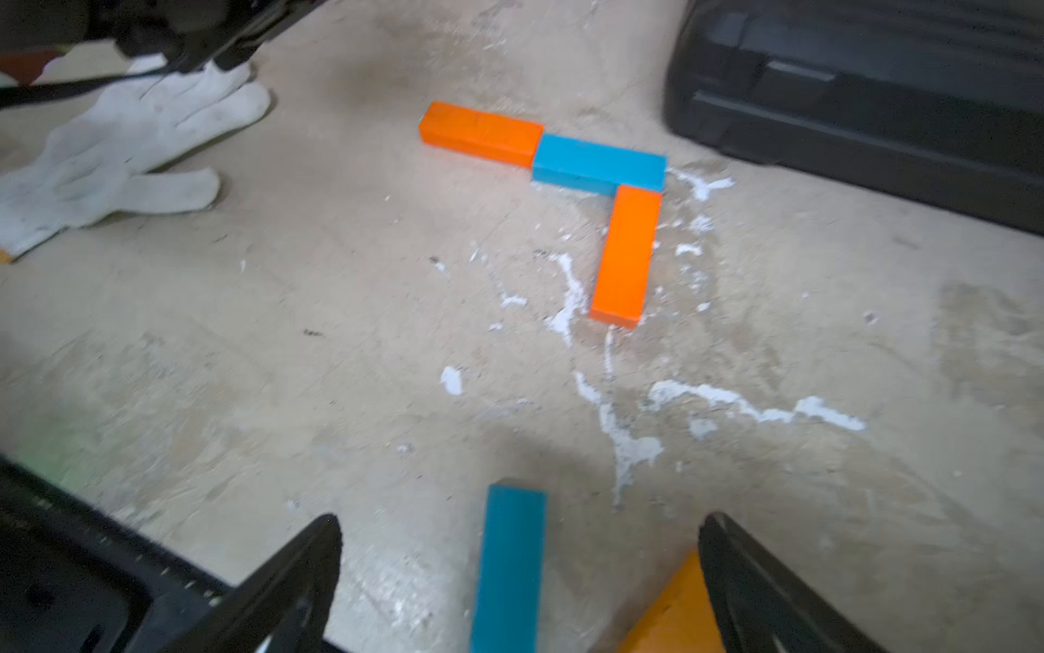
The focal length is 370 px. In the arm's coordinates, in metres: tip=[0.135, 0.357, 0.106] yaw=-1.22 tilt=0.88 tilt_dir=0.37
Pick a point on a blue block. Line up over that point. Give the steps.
Blue block: at (513, 540)
Going straight down, the gripper lands at: (526, 518)
Offset right in the image ~ -0.005 m
Offset up in the image ~ -0.009 m
Image right, in the arm's axes = (cos(yaw), sin(yaw)) = (cos(-1.22), sin(-1.22)) = (0.344, -0.939)
Image up, in the arm's axes = (-sin(yaw), cos(yaw)) = (0.939, 0.344)
Move = offset right * image right + offset up * image up = -0.005 * (0.344, -0.939) + (-0.009) * (0.939, 0.344) = (-0.010, 0.002) m
New position = tip + move = (0.135, 0.357) + (-0.010, 0.002) = (0.125, 0.359) m
Length of the move = sqrt((-0.010)**2 + 0.002**2) = 0.010 m
Lined up before moving (within 0.02 m)? 0.010 < 0.02, so yes
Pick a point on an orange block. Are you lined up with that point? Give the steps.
Orange block: at (495, 137)
Going straight down, the gripper lands at: (526, 518)
Offset right in the image ~ -0.021 m
Offset up in the image ~ 0.231 m
Image right, in the arm's axes = (cos(yaw), sin(yaw)) = (cos(-1.22), sin(-1.22)) = (0.344, -0.939)
Image up, in the arm's axes = (-sin(yaw), cos(yaw)) = (0.939, 0.344)
Move = offset right * image right + offset up * image up = -0.021 * (0.344, -0.939) + 0.231 * (0.939, 0.344) = (0.210, 0.099) m
New position = tip + move = (0.135, 0.357) + (0.210, 0.099) = (0.345, 0.456) m
Length of the move = sqrt(0.210**2 + 0.099**2) = 0.232 m
Lined up (within 0.02 m)? 0.232 >= 0.02, so no
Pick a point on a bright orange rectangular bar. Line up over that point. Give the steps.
Bright orange rectangular bar: at (676, 627)
Going straight down, the gripper lands at: (526, 518)
Offset right in the image ~ 0.066 m
Offset up in the image ~ -0.039 m
Image right, in the arm's axes = (cos(yaw), sin(yaw)) = (cos(-1.22), sin(-1.22)) = (0.344, -0.939)
Image up, in the arm's axes = (-sin(yaw), cos(yaw)) = (0.939, 0.344)
Move = offset right * image right + offset up * image up = 0.066 * (0.344, -0.939) + (-0.039) * (0.939, 0.344) = (-0.014, -0.075) m
New position = tip + move = (0.135, 0.357) + (-0.014, -0.075) = (0.121, 0.282) m
Length of the move = sqrt((-0.014)**2 + (-0.075)**2) = 0.076 m
Lined up before moving (within 0.02 m)? 0.076 >= 0.02, so no
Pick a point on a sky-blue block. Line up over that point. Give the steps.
Sky-blue block: at (578, 164)
Going straight down, the gripper lands at: (526, 518)
Offset right in the image ~ 0.037 m
Offset up in the image ~ 0.205 m
Image right, in the arm's axes = (cos(yaw), sin(yaw)) = (cos(-1.22), sin(-1.22)) = (0.344, -0.939)
Image up, in the arm's axes = (-sin(yaw), cos(yaw)) = (0.939, 0.344)
Move = offset right * image right + offset up * image up = 0.037 * (0.344, -0.939) + 0.205 * (0.939, 0.344) = (0.205, 0.036) m
New position = tip + move = (0.135, 0.357) + (0.205, 0.036) = (0.340, 0.393) m
Length of the move = sqrt(0.205**2 + 0.036**2) = 0.208 m
Lined up before moving (within 0.02 m)? 0.208 >= 0.02, so no
